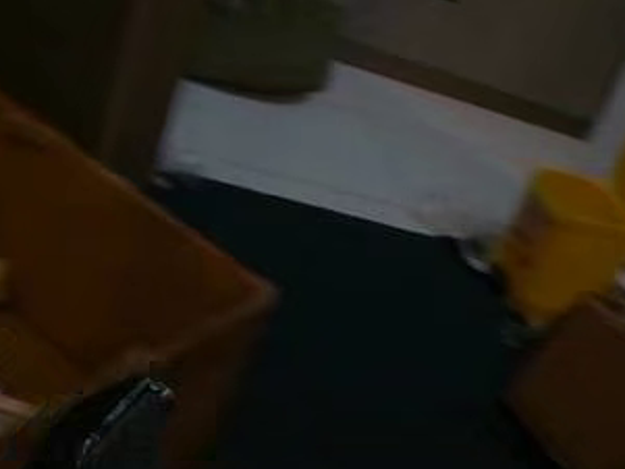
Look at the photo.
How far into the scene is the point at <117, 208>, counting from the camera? Maybe 618 mm.
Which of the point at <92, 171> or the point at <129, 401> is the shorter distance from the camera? The point at <129, 401> sits closer.
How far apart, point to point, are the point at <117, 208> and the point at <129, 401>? Roughly 534 mm.
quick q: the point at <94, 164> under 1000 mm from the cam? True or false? True.
